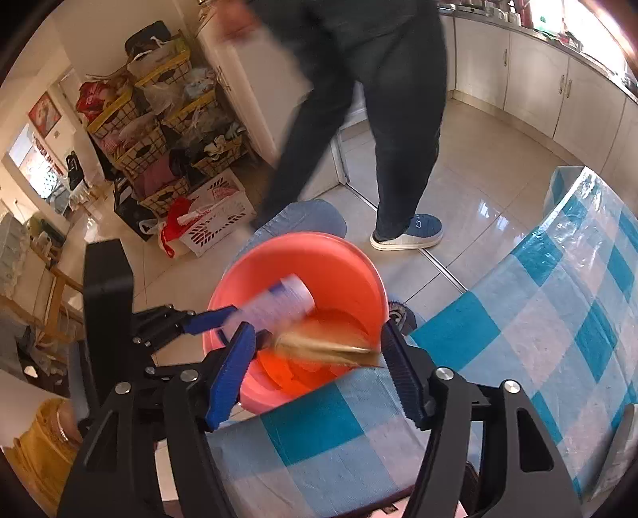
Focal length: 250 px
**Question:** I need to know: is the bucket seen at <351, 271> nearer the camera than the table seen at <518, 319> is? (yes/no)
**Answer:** no

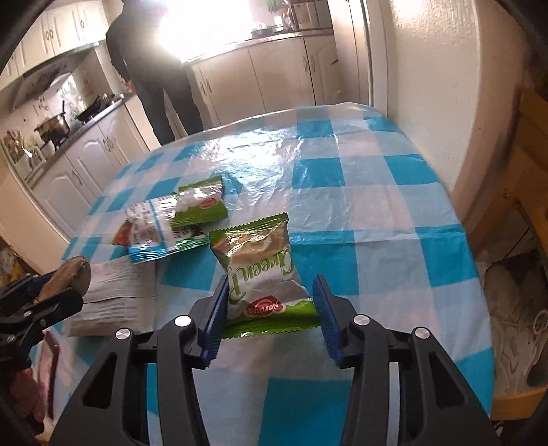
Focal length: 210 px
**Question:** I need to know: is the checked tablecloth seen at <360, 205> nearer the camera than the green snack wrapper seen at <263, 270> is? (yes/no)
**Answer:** no

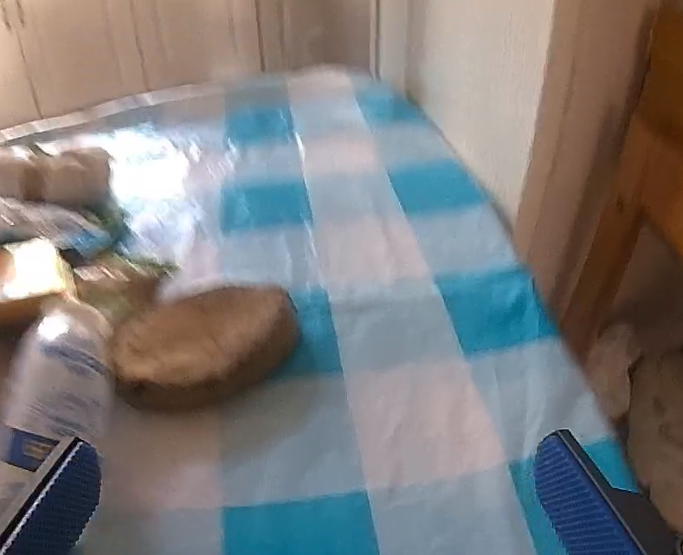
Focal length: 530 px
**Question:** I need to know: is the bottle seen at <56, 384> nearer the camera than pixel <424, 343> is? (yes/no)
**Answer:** yes

